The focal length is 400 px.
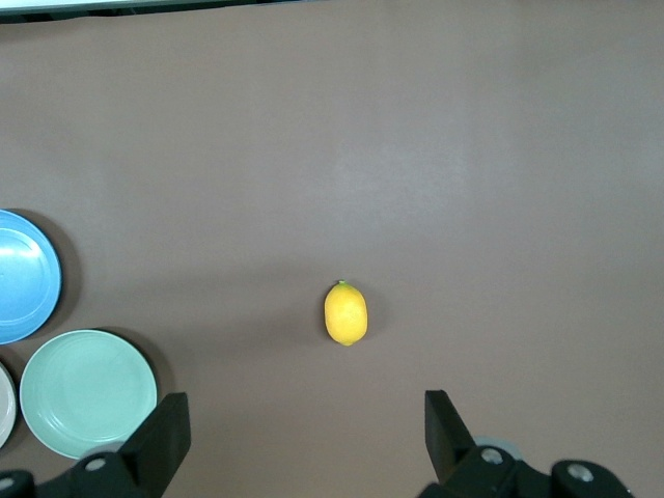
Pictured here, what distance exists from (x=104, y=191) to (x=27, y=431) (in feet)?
1.283

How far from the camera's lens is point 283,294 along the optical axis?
60.8cm

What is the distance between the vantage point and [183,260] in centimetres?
60.1

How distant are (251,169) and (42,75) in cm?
32.9

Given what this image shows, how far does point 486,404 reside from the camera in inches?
24.71

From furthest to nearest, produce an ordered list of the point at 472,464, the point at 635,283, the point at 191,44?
the point at 635,283 > the point at 191,44 > the point at 472,464

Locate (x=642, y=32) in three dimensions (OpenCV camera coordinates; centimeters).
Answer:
(44.8, -31.7, 58.0)

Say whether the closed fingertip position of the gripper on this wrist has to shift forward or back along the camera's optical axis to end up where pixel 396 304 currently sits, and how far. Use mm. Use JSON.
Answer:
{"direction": "forward", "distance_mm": 449}

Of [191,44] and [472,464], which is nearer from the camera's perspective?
[472,464]

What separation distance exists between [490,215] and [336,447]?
0.432 m

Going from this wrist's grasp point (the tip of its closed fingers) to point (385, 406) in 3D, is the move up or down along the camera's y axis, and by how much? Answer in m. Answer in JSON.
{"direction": "down", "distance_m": 0.184}

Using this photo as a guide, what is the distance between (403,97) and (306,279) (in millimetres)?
304

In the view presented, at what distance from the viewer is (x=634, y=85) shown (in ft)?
1.924

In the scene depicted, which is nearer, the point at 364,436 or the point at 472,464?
the point at 472,464

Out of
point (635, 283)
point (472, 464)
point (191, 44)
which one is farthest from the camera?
point (635, 283)

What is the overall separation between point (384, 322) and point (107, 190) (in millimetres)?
458

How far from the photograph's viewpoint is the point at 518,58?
58.1 centimetres

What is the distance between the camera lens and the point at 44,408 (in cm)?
59.6

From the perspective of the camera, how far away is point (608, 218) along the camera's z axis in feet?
1.982

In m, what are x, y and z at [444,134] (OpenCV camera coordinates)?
(0.162, -0.171, 0.589)

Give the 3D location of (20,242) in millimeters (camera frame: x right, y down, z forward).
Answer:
(-460, -12, 582)

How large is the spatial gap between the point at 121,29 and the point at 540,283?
72.2 cm

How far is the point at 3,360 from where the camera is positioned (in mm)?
605

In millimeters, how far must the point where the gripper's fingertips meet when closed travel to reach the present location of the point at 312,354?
465

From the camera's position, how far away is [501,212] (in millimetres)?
601

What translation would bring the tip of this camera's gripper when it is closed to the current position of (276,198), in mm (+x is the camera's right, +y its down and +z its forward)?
(-75, -137, 431)
